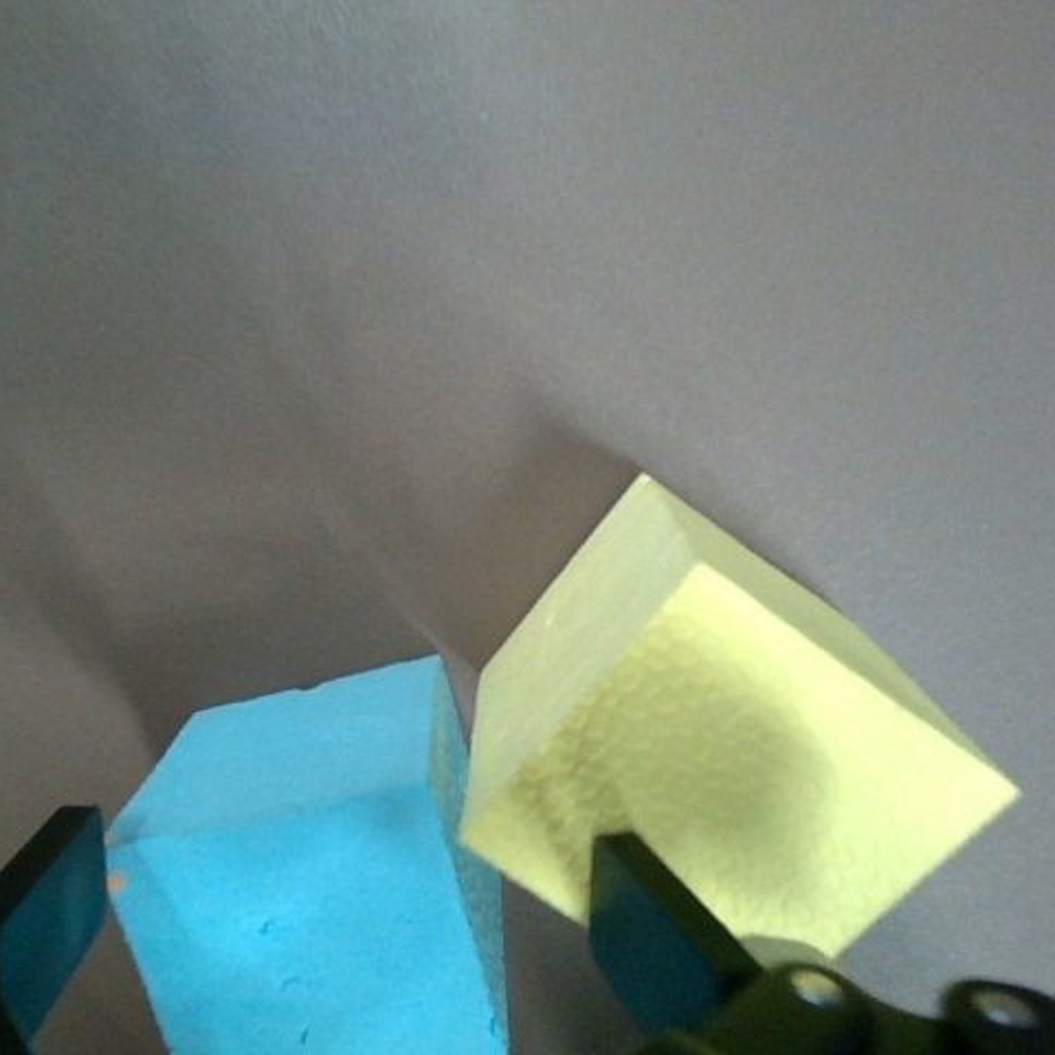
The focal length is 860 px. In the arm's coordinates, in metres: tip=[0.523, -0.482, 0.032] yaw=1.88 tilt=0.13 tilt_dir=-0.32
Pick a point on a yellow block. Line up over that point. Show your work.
Yellow block: at (733, 759)
Going straight down, the gripper lands at: (355, 859)
Offset right in the image: about 0.062 m
Offset up in the image: about 0.034 m
Image right, in the arm's axes = (cos(yaw), sin(yaw)) = (cos(1.88), sin(1.88)) = (-0.304, 0.953)
Image up, in the arm's axes = (-sin(yaw), cos(yaw)) = (-0.953, -0.304)
Move = offset right * image right + offset up * image up = 0.062 * (-0.304, 0.953) + 0.034 * (-0.953, -0.304) = (-0.051, 0.049) m
New position = tip + move = (0.523, -0.482) + (-0.051, 0.049) = (0.472, -0.433) m
Length of the move = sqrt((-0.051)^2 + 0.049^2) = 0.071 m
Lined up before moving (within 0.02 m)? 0.071 >= 0.02, so no
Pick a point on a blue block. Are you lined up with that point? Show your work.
Blue block: at (304, 882)
Going straight down, the gripper lands at: (355, 859)
Offset right in the image: about -0.006 m
Offset up in the image: about 0.006 m (measured in the arm's xy plane; from this camera angle, the point appears below the landing spot)
Image right, in the arm's axes = (cos(yaw), sin(yaw)) = (cos(1.88), sin(1.88)) = (-0.304, 0.953)
Image up, in the arm's axes = (-sin(yaw), cos(yaw)) = (-0.953, -0.304)
Move = offset right * image right + offset up * image up = -0.006 * (-0.304, 0.953) + 0.006 * (-0.953, -0.304) = (-0.004, -0.008) m
New position = tip + move = (0.523, -0.482) + (-0.004, -0.008) = (0.519, -0.490) m
Length of the move = sqrt((-0.004)^2 + (-0.008)^2) = 0.009 m
Lined up (within 0.02 m)? 0.009 < 0.02, so yes
